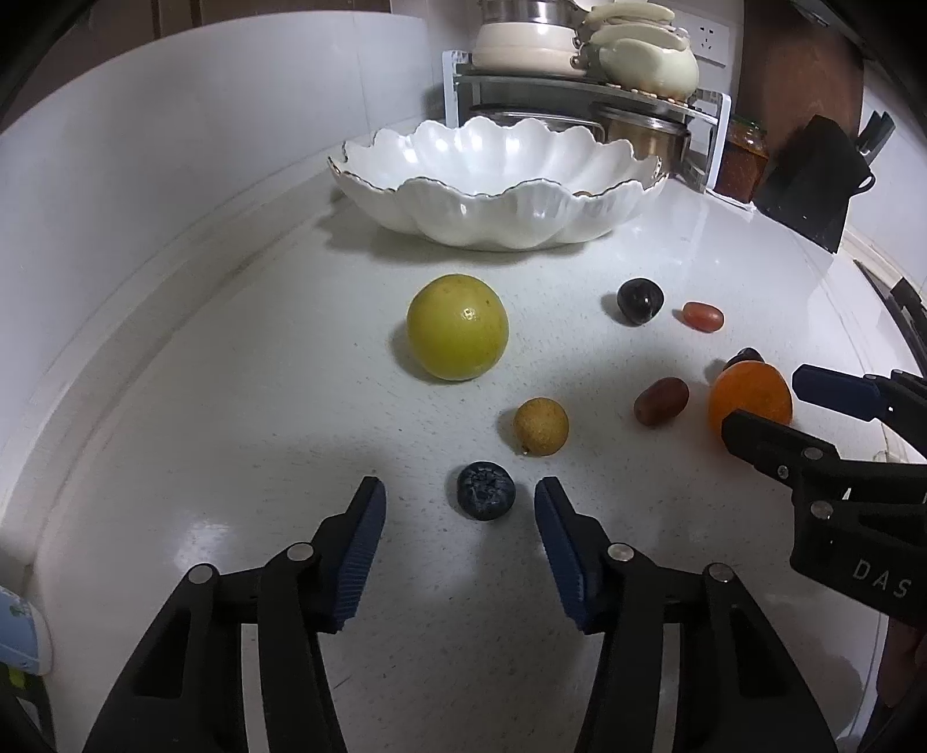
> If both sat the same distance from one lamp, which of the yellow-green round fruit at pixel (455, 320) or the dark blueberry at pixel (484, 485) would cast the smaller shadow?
The dark blueberry
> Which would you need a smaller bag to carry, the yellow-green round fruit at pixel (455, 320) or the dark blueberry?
The dark blueberry
